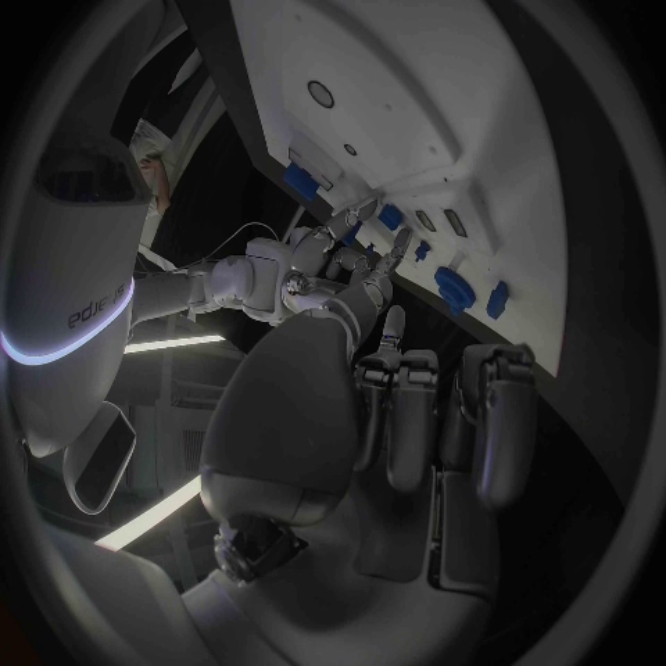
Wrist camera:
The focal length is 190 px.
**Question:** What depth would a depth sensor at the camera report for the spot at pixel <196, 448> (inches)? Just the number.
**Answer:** 64.4

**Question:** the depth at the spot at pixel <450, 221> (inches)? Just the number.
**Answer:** 4.9

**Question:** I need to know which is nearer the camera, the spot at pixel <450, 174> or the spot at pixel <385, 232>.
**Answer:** spot at pixel <450, 174>

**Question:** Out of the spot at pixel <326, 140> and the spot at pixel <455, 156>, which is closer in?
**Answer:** spot at pixel <455, 156>

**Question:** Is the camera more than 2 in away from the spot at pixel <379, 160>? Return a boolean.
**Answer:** true

